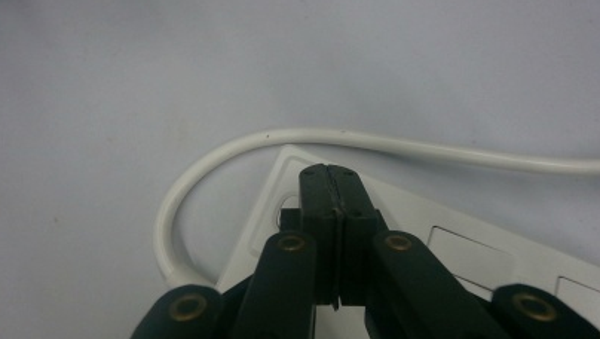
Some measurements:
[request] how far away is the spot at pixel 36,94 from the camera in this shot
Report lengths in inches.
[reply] 6.2 inches
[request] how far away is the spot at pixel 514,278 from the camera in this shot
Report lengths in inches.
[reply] 4.3 inches
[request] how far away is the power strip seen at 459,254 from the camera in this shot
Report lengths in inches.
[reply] 4.4 inches
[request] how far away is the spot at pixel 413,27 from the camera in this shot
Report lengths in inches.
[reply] 6.6 inches
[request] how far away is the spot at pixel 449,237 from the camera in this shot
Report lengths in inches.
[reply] 4.5 inches
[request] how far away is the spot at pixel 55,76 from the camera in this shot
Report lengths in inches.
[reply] 6.3 inches
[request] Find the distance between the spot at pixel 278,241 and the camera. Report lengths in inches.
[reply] 2.8 inches
